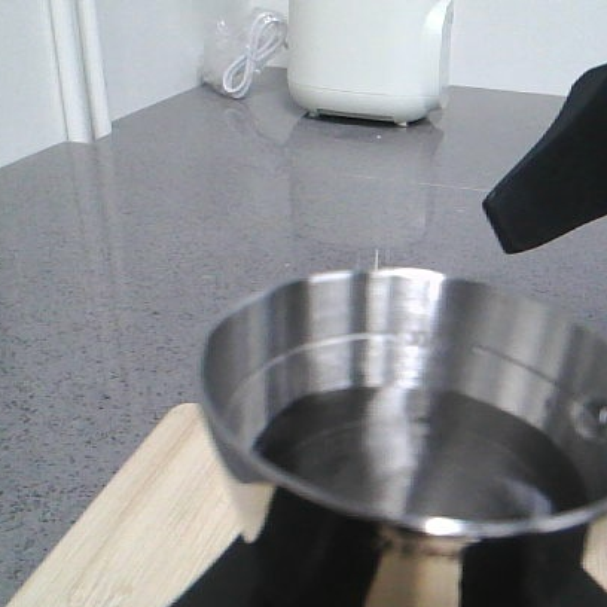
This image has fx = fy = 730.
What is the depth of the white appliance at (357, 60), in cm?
95.3
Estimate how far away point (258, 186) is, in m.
0.710
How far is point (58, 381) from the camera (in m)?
0.392
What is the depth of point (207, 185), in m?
0.703
